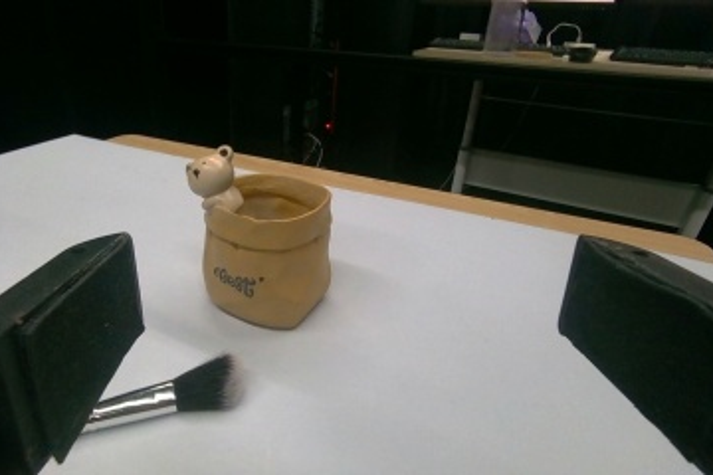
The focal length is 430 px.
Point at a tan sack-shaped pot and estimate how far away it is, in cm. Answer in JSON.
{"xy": [266, 242], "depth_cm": 23.8}
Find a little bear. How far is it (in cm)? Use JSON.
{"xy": [210, 169], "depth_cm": 24.2}
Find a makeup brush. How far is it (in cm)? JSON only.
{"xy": [204, 390], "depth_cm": 21.1}
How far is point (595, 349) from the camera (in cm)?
8.1
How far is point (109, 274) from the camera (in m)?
0.077
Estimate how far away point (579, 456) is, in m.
0.196
